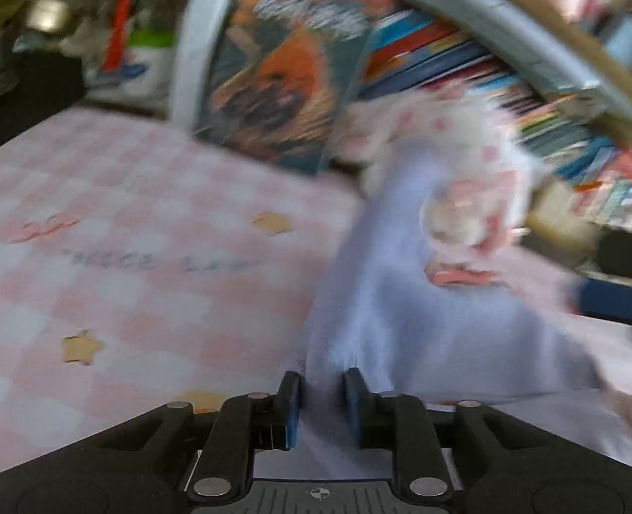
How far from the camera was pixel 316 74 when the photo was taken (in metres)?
0.36

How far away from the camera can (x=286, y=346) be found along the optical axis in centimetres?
22.6

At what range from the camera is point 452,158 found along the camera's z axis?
0.36 m

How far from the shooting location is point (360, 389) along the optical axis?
0.11 m

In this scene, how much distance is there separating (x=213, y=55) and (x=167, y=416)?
41.5 cm

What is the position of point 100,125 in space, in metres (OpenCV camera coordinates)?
(-0.269, -0.171, 0.388)

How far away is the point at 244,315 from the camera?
0.773 feet

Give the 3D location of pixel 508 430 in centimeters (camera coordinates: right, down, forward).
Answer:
(4.7, 4.1, 7.4)

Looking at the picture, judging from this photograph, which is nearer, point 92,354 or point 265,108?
point 92,354

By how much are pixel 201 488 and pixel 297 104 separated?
1.239 feet

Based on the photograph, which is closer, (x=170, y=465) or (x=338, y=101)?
(x=170, y=465)

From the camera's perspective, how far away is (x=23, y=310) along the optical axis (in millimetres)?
178

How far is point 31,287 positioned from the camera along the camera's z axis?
0.633 feet

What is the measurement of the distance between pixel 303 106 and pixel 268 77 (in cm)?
5.4

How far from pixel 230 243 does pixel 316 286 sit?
0.08 m

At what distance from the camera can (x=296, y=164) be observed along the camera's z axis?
0.39 m

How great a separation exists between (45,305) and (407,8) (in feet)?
1.66

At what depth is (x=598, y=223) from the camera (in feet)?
1.64

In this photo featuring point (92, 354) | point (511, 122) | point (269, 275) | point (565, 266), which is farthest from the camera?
point (565, 266)

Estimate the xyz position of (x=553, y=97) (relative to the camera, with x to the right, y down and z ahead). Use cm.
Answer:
(35.5, -25.1, 43.8)

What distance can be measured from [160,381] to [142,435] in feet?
0.39

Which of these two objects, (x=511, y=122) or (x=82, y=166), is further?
(x=511, y=122)

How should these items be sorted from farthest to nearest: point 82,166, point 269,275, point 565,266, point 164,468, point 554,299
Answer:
point 565,266 > point 554,299 > point 82,166 > point 269,275 > point 164,468
